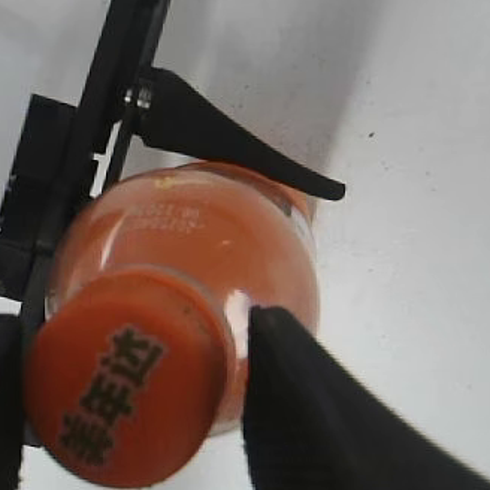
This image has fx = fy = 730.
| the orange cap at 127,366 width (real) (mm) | 31 |
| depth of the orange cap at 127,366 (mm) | 102 |
